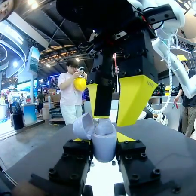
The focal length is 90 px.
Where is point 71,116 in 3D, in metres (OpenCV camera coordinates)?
(-0.391, 0.263, 1.255)

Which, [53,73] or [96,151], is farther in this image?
[53,73]

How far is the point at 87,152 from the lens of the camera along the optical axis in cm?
6.4

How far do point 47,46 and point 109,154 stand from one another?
178.52 inches

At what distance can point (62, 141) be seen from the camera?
0.376 metres

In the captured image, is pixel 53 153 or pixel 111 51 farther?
pixel 53 153

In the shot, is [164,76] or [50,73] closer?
[164,76]

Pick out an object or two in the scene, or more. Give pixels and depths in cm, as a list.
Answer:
- earbud case [104, 136]: 7.0 cm

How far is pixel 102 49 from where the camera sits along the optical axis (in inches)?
4.05

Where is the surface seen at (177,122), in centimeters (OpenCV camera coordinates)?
(163.0, 51.2, 130.0)

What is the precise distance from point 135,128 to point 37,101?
4.900 meters

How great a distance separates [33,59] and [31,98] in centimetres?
146.6

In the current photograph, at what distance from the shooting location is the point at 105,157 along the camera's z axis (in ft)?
0.234

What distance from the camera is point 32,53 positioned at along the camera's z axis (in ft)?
7.695

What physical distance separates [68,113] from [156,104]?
2.457 meters

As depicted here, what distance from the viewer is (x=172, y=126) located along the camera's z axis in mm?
1406

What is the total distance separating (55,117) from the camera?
3147mm

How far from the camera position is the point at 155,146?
25.3 cm
